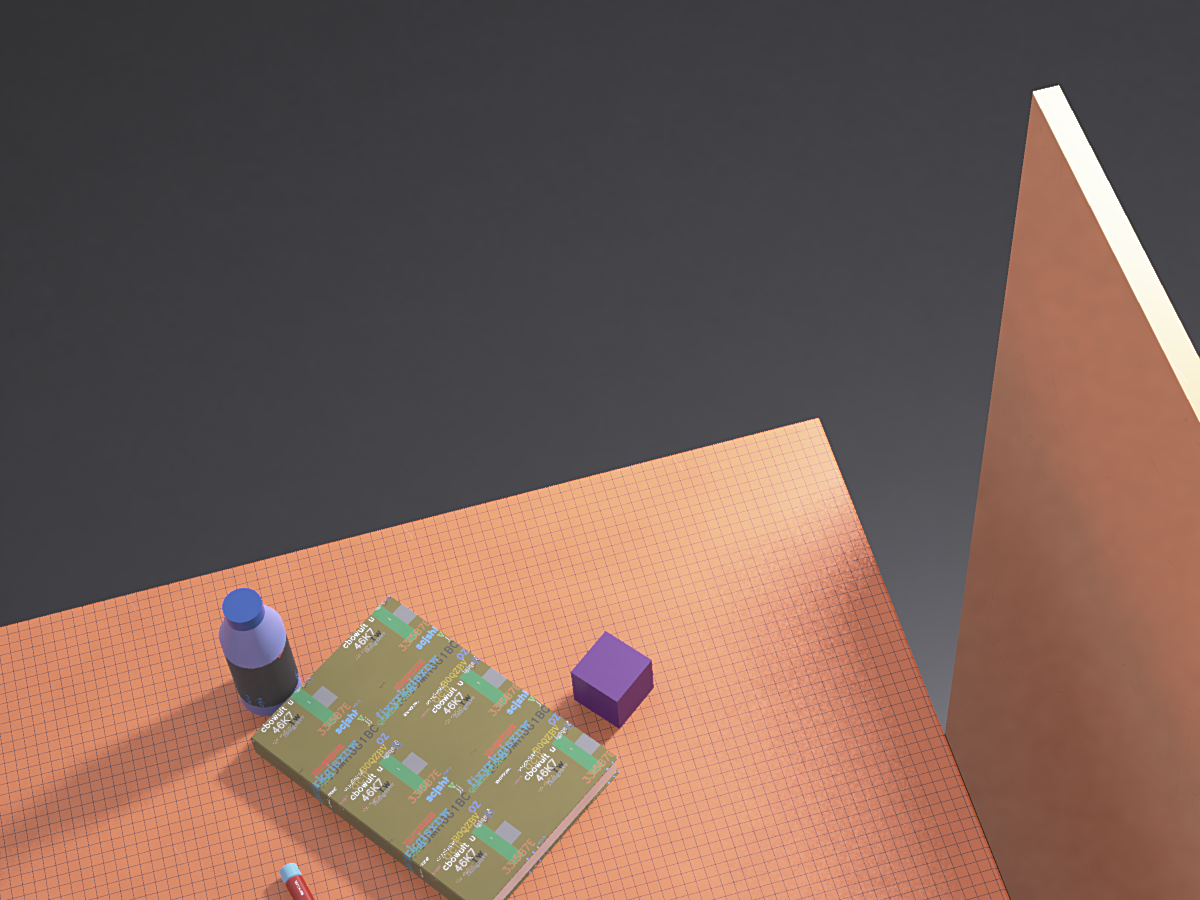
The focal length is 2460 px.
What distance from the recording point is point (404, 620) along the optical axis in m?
1.936

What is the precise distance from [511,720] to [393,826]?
0.122m

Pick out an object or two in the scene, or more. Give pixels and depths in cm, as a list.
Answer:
- bottle [257, 652]: 184.5 cm

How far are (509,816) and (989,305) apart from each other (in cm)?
131.3

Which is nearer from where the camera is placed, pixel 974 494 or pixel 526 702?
pixel 526 702

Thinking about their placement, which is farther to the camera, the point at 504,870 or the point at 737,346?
the point at 737,346

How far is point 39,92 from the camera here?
3225mm

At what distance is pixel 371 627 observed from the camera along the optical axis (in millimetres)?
1934

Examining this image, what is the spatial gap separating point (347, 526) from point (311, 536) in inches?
1.67

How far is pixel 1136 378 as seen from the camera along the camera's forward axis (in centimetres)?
173.4

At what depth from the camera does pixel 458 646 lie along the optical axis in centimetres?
192.0

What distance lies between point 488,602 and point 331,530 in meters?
0.878

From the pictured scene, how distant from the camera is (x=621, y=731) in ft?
6.228

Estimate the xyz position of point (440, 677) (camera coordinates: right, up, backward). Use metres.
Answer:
(-0.123, -0.176, -1.905)

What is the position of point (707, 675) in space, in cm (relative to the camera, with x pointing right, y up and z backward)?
(8.4, -17.6, -192.2)

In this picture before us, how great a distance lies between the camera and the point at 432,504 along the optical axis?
9.292 ft

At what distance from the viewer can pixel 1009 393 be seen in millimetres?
2061

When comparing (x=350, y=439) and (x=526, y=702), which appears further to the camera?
(x=350, y=439)
